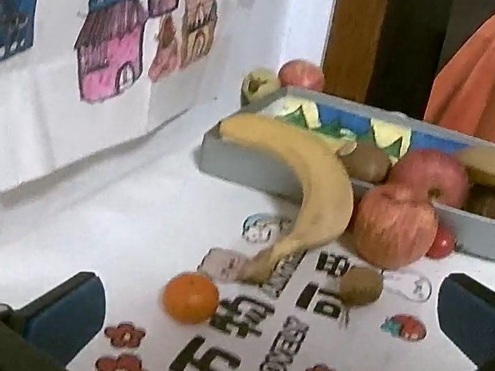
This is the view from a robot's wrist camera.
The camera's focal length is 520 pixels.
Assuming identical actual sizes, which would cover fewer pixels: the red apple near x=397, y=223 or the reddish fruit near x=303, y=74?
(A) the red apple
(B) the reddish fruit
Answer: (B) the reddish fruit
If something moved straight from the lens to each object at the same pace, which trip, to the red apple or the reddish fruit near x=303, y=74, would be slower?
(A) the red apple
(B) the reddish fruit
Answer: (B) the reddish fruit
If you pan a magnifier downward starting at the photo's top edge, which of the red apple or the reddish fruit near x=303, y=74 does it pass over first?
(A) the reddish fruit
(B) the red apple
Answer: (A) the reddish fruit
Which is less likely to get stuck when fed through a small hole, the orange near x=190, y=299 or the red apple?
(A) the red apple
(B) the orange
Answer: (B) the orange
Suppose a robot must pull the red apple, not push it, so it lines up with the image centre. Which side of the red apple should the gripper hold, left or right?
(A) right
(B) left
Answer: (B) left
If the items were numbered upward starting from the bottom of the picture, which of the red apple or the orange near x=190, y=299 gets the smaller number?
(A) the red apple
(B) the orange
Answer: (B) the orange
